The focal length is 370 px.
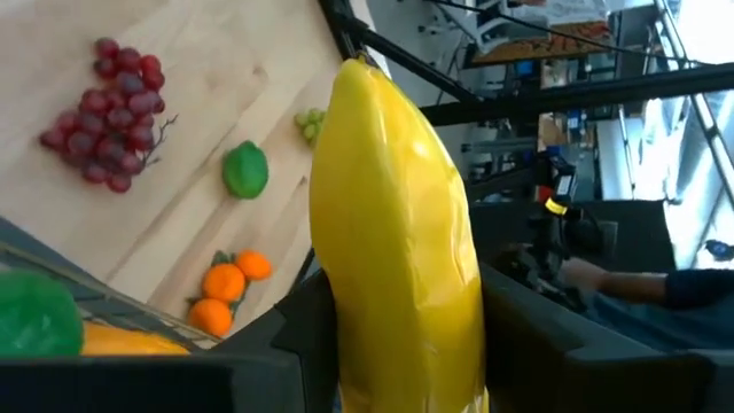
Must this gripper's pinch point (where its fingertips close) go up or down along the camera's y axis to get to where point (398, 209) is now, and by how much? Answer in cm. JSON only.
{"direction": "up", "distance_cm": 1.9}

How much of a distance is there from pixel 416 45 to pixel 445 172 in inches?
148.46

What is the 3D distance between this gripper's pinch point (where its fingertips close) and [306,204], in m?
0.503

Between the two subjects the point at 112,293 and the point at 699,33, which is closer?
the point at 112,293

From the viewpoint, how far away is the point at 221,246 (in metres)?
0.447

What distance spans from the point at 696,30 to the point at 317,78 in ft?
15.585

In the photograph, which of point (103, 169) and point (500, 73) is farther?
point (500, 73)

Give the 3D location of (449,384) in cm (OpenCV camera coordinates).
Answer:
(1.6, 3.5, 7.5)

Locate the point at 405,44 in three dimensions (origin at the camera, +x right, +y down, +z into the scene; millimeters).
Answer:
(309, -1451, 3236)

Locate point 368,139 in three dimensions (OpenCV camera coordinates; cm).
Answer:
(0.0, -1.4, 7.6)

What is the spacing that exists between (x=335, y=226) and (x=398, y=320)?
24mm

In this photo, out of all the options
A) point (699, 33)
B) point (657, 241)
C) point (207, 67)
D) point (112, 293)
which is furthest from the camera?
point (699, 33)

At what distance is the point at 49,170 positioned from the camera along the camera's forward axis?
0.294m

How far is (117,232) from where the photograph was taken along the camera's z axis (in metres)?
0.340

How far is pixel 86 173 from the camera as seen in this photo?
29.9 centimetres

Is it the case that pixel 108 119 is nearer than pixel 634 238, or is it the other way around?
pixel 108 119

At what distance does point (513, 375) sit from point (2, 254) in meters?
0.356

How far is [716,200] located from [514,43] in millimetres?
2366

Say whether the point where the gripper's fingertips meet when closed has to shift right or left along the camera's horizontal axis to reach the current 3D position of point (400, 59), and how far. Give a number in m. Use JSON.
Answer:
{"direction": "right", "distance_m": 0.045}

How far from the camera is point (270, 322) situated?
0.066 meters

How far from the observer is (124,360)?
0.035 m

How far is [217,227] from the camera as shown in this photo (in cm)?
44.2

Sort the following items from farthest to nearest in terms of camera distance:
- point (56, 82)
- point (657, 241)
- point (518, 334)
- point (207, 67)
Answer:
point (657, 241) > point (207, 67) > point (56, 82) > point (518, 334)

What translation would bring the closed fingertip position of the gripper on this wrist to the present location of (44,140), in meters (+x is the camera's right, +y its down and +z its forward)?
(-0.264, -0.073, 0.177)

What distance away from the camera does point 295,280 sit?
0.575m

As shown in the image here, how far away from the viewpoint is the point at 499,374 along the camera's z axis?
79mm

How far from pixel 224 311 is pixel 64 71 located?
0.259 metres
